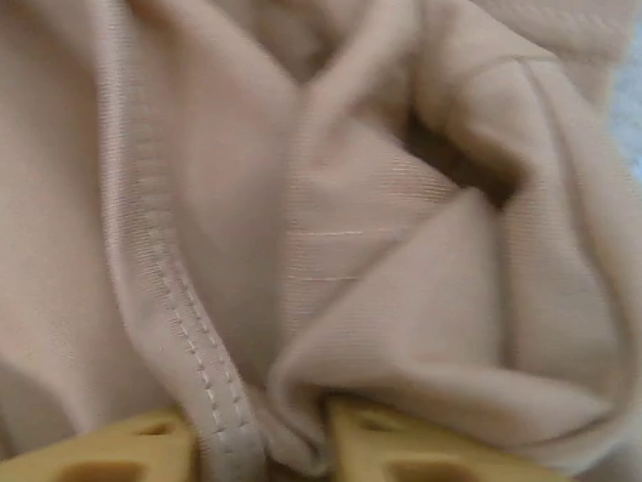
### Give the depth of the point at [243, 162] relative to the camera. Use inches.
Around 3.8 inches

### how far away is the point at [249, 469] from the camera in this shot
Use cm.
Around 8.9 centimeters

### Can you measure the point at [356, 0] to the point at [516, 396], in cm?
Around 7.4 centimeters

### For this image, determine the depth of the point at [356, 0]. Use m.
Around 0.105 meters

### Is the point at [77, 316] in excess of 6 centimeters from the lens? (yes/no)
Yes

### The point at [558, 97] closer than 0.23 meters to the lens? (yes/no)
Yes

